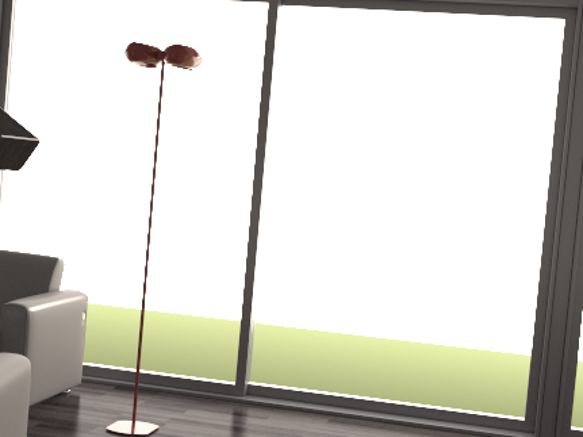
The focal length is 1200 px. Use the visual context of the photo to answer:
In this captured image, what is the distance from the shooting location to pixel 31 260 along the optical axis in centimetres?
628

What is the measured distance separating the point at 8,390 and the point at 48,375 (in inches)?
79.6

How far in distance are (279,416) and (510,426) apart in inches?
47.9

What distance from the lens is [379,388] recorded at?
7.33 m

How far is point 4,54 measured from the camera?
678 centimetres

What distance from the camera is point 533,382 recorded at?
634 cm

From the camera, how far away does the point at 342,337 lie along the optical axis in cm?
953

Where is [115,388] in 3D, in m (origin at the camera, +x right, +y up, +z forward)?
(-0.96, -0.94, 6.51)

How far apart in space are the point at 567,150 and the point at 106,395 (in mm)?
2690

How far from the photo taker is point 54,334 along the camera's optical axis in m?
5.89

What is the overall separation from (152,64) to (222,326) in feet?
13.7

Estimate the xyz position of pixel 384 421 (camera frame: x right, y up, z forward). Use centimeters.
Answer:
(49, -107, 633)

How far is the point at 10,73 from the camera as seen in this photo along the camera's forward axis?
682 cm

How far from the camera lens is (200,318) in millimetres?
9875

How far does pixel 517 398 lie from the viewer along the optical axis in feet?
24.5

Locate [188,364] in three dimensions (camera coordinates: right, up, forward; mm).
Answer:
(-652, -925, 7545)
